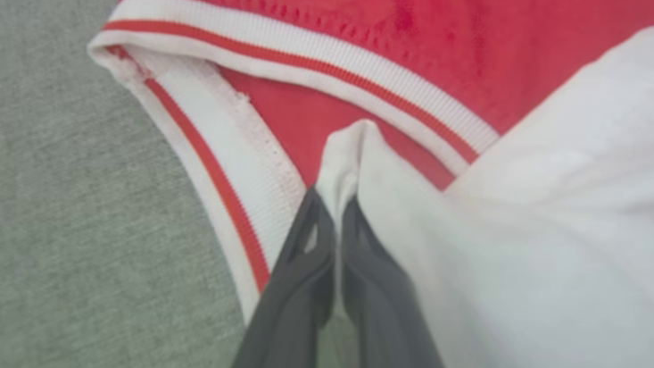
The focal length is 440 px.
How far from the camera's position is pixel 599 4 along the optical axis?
4.55 inches

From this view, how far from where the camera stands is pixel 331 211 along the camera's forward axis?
0.304 feet

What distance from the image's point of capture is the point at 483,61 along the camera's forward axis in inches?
4.42

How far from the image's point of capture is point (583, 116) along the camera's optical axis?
0.334 feet

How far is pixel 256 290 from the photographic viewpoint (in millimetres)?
99

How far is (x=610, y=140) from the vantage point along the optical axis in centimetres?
9.9

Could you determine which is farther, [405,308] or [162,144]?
[162,144]

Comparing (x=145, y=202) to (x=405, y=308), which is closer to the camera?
(x=405, y=308)

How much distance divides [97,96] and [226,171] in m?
0.053

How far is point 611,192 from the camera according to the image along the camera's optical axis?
9.3cm

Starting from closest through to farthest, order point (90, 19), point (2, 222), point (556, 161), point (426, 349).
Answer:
point (426, 349) < point (556, 161) < point (2, 222) < point (90, 19)

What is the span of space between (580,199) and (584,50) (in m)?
0.044

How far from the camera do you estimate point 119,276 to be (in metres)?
0.108

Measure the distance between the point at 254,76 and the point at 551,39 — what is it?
0.082 metres

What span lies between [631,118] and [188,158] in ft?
0.364

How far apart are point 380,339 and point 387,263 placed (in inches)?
0.61

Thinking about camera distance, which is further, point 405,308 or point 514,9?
point 514,9

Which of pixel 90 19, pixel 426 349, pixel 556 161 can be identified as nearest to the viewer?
pixel 426 349

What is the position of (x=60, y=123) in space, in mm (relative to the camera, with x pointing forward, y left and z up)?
(130, 77, 18)

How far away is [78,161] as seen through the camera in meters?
0.123

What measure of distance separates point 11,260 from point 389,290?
3.91 inches

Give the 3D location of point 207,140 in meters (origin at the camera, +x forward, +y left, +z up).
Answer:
(0.116, 0.031, 0.012)

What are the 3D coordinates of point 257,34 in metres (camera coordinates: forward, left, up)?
(0.115, 0.018, 0.040)
